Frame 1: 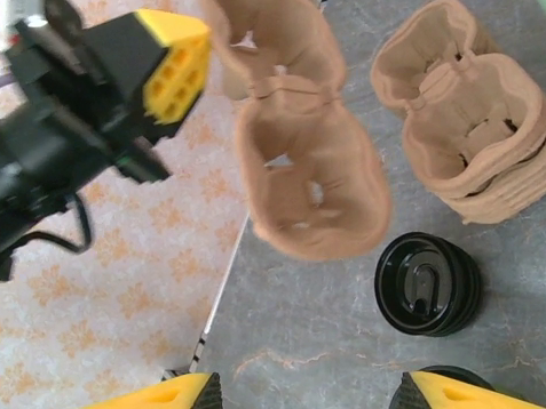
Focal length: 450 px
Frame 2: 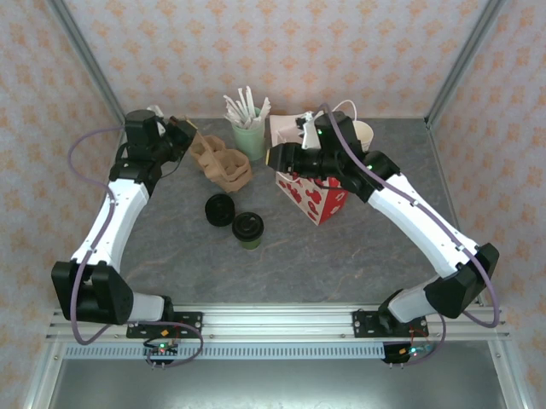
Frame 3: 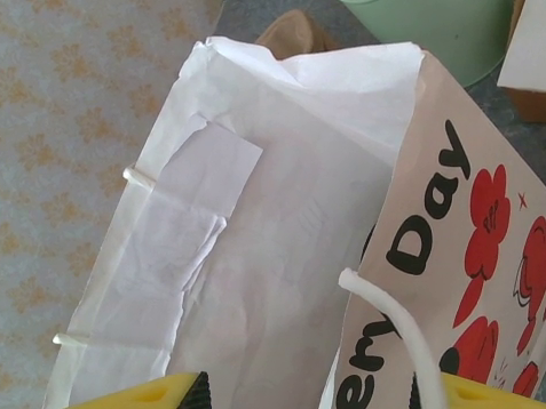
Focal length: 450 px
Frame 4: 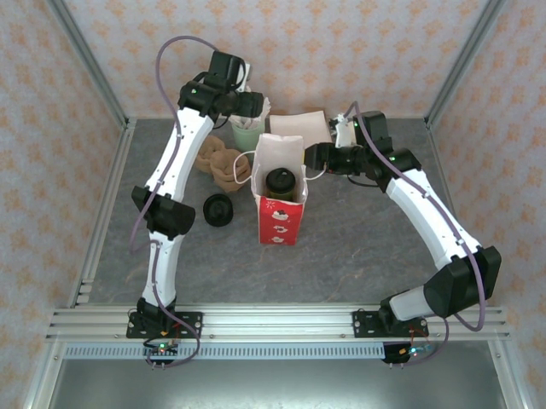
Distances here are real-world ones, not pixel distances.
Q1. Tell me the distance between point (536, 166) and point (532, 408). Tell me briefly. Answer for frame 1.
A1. Roughly 286 mm in a straight line.

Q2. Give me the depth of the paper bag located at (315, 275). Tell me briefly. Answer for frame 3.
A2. Approximately 284 mm.

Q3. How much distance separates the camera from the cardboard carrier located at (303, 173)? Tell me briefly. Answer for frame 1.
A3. 258 mm, roughly.

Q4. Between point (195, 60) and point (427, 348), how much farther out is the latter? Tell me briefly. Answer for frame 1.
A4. 140 mm, approximately.

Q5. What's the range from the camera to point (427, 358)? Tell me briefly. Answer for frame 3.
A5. Around 82 mm.

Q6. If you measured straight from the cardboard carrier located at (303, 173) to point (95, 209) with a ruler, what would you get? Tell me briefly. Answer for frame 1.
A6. Around 481 mm, point to point.

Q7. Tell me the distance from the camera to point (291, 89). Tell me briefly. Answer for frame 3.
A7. Approximately 176 mm.

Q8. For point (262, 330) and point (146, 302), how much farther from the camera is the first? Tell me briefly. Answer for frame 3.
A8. Roughly 49 mm farther from the camera.

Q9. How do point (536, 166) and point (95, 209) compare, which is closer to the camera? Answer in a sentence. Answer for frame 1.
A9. That's point (536, 166).

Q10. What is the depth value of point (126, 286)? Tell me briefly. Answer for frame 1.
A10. 700 mm, roughly.

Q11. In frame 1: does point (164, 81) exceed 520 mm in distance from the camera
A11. no

